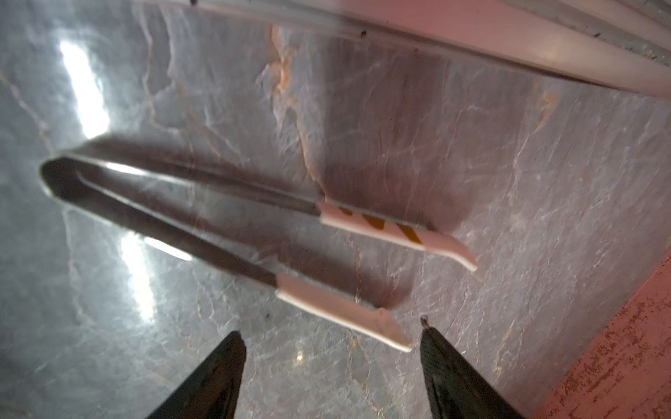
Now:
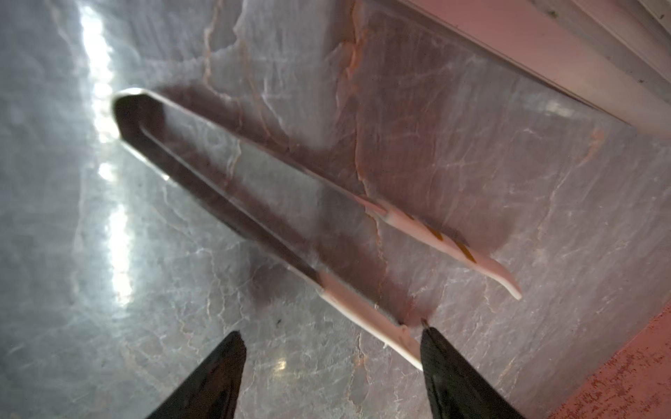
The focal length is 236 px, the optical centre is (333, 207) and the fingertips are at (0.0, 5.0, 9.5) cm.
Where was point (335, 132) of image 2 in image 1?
[281, 142]
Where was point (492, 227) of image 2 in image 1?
[458, 202]
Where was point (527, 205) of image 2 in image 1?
[490, 176]
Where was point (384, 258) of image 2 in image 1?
[355, 246]
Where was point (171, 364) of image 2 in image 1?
[176, 365]
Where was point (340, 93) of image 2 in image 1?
[277, 108]
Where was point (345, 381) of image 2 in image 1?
[344, 361]
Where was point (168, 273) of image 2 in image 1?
[156, 288]
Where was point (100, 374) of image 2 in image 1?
[116, 380]
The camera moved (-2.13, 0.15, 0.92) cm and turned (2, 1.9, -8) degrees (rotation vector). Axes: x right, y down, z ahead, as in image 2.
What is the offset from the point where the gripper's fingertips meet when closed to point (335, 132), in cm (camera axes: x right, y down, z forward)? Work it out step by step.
Same point in image 1: (281, 142)
Lens distortion: small
Without the rotation = (281, 142) rotated by (-2, -1.9, 8) degrees = (282, 143)
Shift in x = 282 − 335 = -53 px
Pixels from centre = 282 − 333 = -51 px
Depth = (focal length × move right − pixels from centre × move ahead) ÷ shift = (236 × (-2.13) − (-51) × 0.92) ÷ (-53) = (-502.68 − (-46.92)) ÷ (-53) = -455.76 ÷ (-53) = 8.6 cm
Right of the camera = (x − centre x) × depth ÷ focal length = (335 − 333) × 8.6 ÷ 236 = 0.1 cm
Down from the camera = (y − centre y) × depth ÷ focal length = (132 − 207) × 8.6 ÷ 236 = -2.7 cm
From the fingertips = (right, down, depth) − fingertips = (0.1, -2.7, 8.6) − (0.0, 5.0, 9.5) = (0.1, -7.7, -0.9) cm
Between the fingers? no
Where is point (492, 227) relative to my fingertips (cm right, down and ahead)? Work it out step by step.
Same point in image 1: (458, 202)
Lens distortion: small
Without the rotation = (458, 202) rotated by (-2, -1.9, 8) degrees = (447, 227)
Shift in x = 447 − 492 = -45 px
Pixels from centre = 447 − 333 = 114 px
Depth = (focal length × move right − pixels from centre × move ahead) ÷ shift = (236 × (-2.13) − 114 × 0.92) ÷ (-45) = (-502.68 − 104.88) ÷ (-45) = -607.56 ÷ (-45) = 13.5 cm
Right of the camera = (x − centre x) × depth ÷ focal length = (492 − 333) × 13.5 ÷ 236 = 9.1 cm
Down from the camera = (y − centre y) × depth ÷ focal length = (227 − 207) × 13.5 ÷ 236 = 1.1 cm
From the fingertips = (right, down, depth) − fingertips = (9.1, 1.1, 13.5) − (0.0, 5.0, 9.5) = (9.1, -3.9, 4.0) cm
Between the fingers? no
